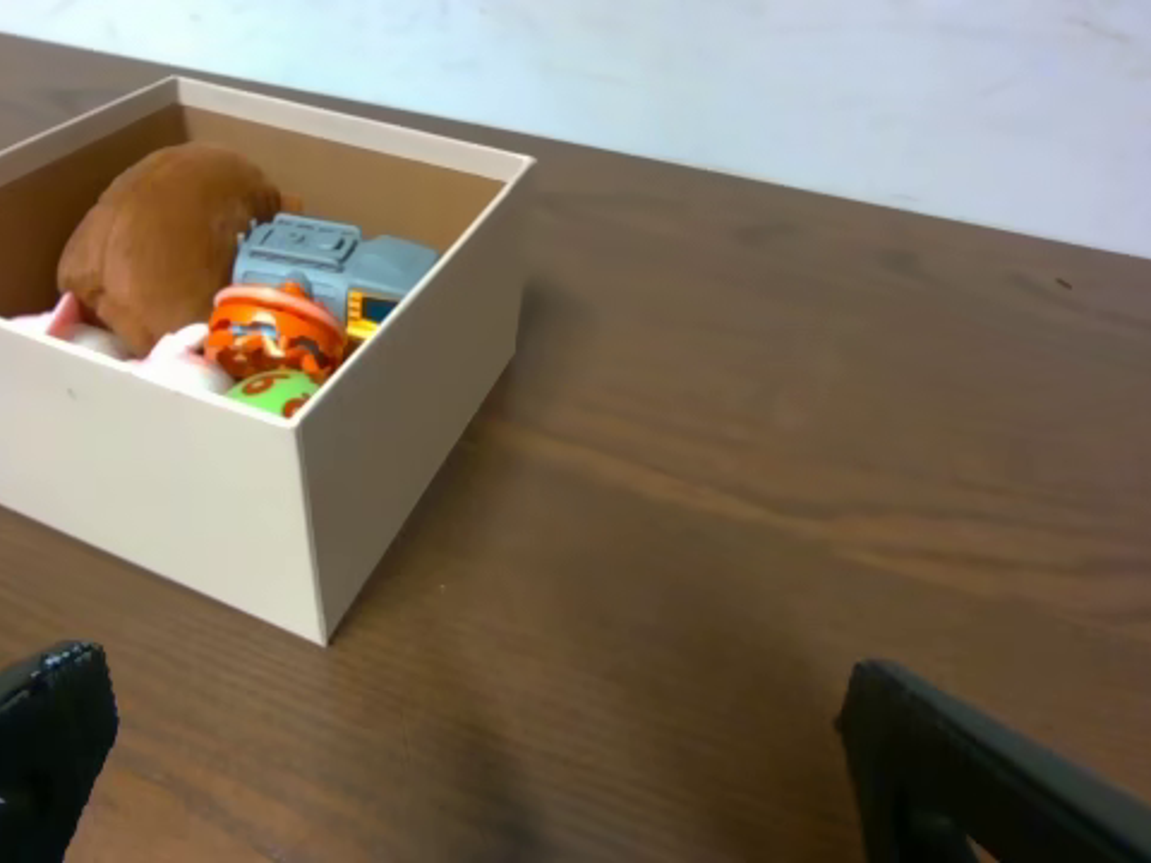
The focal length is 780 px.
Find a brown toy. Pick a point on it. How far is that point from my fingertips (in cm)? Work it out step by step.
Where the fingertips would meet: at (468, 714), depth ≈ 9.5 cm
Brown toy: at (149, 252), depth ≈ 30.2 cm
Forward = object depth − fingertip depth = 30.2 − 9.5 = 20.7 cm
Right of the fingertips ≈ -12.4 cm
Down from the fingertips ≈ -10.3 cm
Distance = √(forward² + right² + down²) = √(20.7² + (-12.4)² + (-10.3)²) = 26.2 cm
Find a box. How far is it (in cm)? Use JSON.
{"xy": [250, 502], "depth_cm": 22.3}
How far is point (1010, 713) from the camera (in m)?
0.260
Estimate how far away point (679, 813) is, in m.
0.230
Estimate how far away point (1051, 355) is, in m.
0.420
